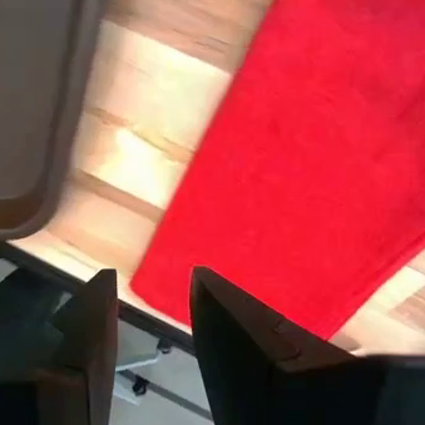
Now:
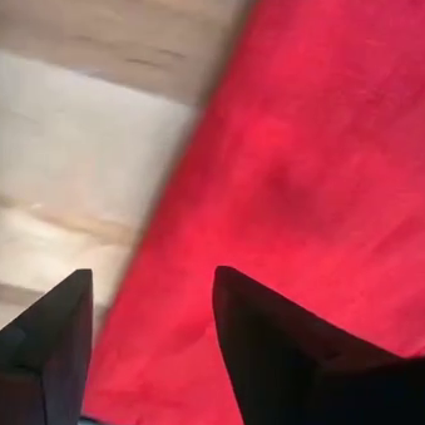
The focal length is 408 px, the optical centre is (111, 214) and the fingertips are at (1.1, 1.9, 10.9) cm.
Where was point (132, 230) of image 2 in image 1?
[188, 152]
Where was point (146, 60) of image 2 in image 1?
[205, 43]
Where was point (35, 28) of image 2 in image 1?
[155, 22]
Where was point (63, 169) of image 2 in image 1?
[156, 106]
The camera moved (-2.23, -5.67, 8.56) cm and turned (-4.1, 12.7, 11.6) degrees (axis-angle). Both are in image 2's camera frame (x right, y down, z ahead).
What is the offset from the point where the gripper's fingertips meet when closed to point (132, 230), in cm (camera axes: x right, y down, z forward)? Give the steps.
Match in image 1: (188, 152)
Lens distortion: small
Without the rotation = (188, 152) rotated by (4.1, -12.7, -11.6) degrees = (81, 118)
Shift in y = 118 - 230 = -112 px
Pixels from centre = 118 - 214 = -96 px
Depth = (focal length · move down - pixels from centre · move ahead) / shift = (408 · (-5.67) - (-96) · 8.56) / (-112) = (-2313.36 - (-821.76)) / (-112) = -1491.6 / (-112) = 13.3 cm
Right of the camera = (x - centre x) · depth / focal length = (132 - 111) · 13.3 / 408 = 0.7 cm
Down from the camera = (y - centre y) · depth / focal length = (230 - 214) · 13.3 / 408 = 0.5 cm
Offset = (right, down, depth) - fingertips = (0.7, 0.5, 13.3) - (1.1, 1.9, 10.9) = (-0.4, -1.4, 2.4) cm
If I closed now, would that point be between the fingertips? no
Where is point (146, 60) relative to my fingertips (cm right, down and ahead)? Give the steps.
Match in image 1: (205, 43)
Lens distortion: small
Without the rotation = (205, 43) rotated by (4.1, -12.7, -11.6) degrees = (76, 4)
Shift in x = 76 - 146 = -70 px
Pixels from centre = 76 - 111 = -35 px
Depth = (focal length · move right - pixels from centre · move ahead) / shift = (408 · (-2.23) - (-35) · 8.56) / (-70) = (-909.84 - (-299.6)) / (-70) = -610.24 / (-70) = 8.7 cm
Right of the camera = (x - centre x) · depth / focal length = (146 - 111) · 8.7 / 408 = 0.7 cm
Down from the camera = (y - centre y) · depth / focal length = (60 - 214) · 8.7 / 408 = -3.3 cm
Offset = (right, down, depth) - fingertips = (0.7, -3.3, 8.7) - (1.1, 1.9, 10.9) = (-0.4, -5.2, -2.2) cm
If I closed now, would that point be between the fingertips? no
